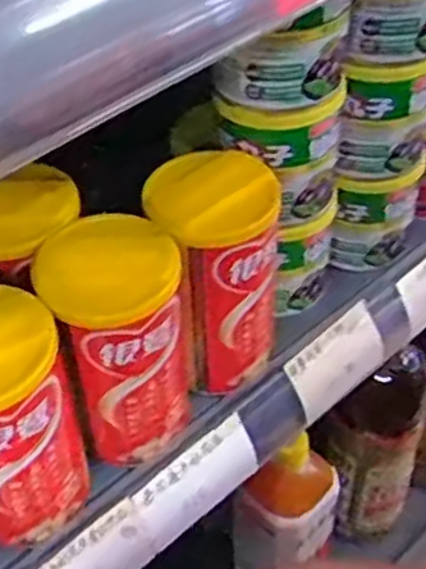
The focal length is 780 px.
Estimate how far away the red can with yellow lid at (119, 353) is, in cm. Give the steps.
Edge pixels: (79, 218), (168, 448)
True size: about 12.1 cm
Size in the image = sqrt((168 - 79)^2 + (448 - 218)^2) = 247 px
Depth = focal length * true size / size in the image = 780 * 12.1 / 247 = 38.2 cm
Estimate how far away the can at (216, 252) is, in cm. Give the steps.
Edge pixels: (189, 153), (252, 378)
True size: about 12.2 cm
Size in the image = sqrt((252 - 189)^2 + (378 - 153)^2) = 234 px
Depth = focal length * true size / size in the image = 780 * 12.2 / 234 = 40.7 cm
